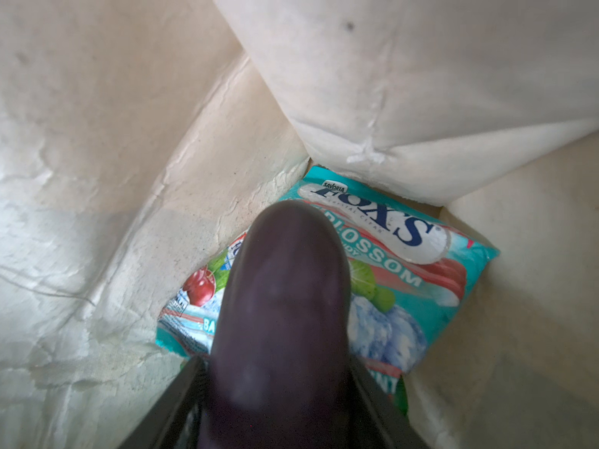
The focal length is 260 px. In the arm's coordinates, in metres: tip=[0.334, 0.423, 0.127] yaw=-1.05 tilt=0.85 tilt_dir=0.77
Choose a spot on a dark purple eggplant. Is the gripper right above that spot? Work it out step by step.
Dark purple eggplant: pixel (283, 309)
Going straight down, the gripper lands at: (270, 369)
Offset right in the picture ≈ 0.012 m
Offset up in the picture ≈ 0.019 m
Picture right, in the arm's axes = (cos(yaw), sin(yaw)) = (cos(-1.05), sin(-1.05)) = (0.498, -0.867)
Picture up, in the arm's axes = (-sin(yaw), cos(yaw)) = (0.867, 0.498)
Move = offset right · picture right + offset up · picture up = 0.012 · (0.498, -0.867) + 0.019 · (0.867, 0.498) = (0.022, -0.001) m
New position = tip + move = (0.334, 0.423) + (0.022, -0.001) = (0.356, 0.422) m
Length of the move = √(0.022² + (-0.001)²) = 0.022 m
Lined up (within 0.02 m)? 0.022 ≥ 0.02, so no
